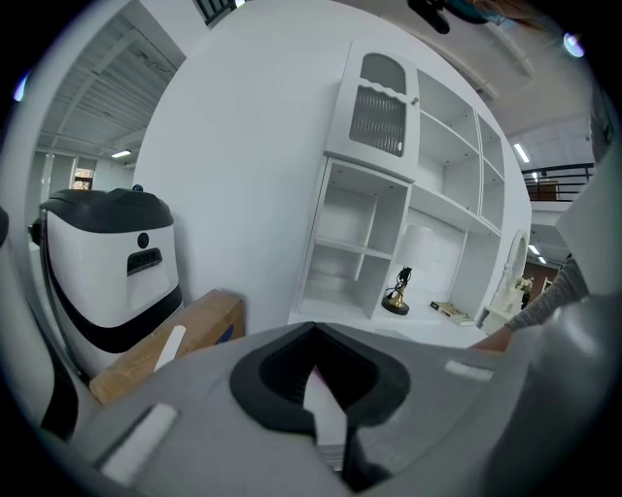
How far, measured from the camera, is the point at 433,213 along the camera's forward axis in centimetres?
59.4

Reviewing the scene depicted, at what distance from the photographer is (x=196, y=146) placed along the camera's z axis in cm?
56.4

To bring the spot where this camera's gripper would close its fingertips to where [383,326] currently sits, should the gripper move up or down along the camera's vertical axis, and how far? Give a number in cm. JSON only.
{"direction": "down", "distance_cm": 22.7}

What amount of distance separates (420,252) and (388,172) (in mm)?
331

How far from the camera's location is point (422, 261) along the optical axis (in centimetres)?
49.6

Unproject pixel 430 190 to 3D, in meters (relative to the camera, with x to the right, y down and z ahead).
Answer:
(0.395, -0.202, 0.400)

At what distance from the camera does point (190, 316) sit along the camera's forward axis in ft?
1.276

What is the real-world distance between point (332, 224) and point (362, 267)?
0.239 metres

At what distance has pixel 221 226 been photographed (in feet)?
2.118

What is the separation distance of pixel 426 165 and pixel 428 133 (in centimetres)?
20.6

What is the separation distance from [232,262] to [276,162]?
0.523 metres

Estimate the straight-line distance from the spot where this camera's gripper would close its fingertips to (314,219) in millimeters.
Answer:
332

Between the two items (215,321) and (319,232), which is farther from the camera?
(319,232)

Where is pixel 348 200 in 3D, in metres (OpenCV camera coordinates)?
(0.159, -0.225, 0.633)

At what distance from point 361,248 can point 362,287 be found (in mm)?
247

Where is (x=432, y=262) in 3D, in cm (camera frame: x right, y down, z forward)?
(68.9, 7.2, 70.7)

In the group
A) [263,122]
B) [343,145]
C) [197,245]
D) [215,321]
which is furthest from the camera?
[197,245]

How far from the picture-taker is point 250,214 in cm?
63.8

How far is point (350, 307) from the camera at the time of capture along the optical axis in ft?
1.829

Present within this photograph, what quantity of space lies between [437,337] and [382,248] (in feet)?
1.416

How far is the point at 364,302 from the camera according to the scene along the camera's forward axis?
55.3 centimetres

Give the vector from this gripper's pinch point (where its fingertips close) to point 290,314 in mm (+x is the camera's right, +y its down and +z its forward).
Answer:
(-82, 153, 338)

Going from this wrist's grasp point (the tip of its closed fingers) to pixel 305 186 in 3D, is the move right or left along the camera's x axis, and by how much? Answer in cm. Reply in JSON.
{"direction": "left", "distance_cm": 4.1}

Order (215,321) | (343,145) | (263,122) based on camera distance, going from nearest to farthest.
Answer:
(343,145) → (215,321) → (263,122)

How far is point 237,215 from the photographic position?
0.637 m

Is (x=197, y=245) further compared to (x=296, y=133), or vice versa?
(x=197, y=245)

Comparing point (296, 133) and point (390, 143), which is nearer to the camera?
point (390, 143)
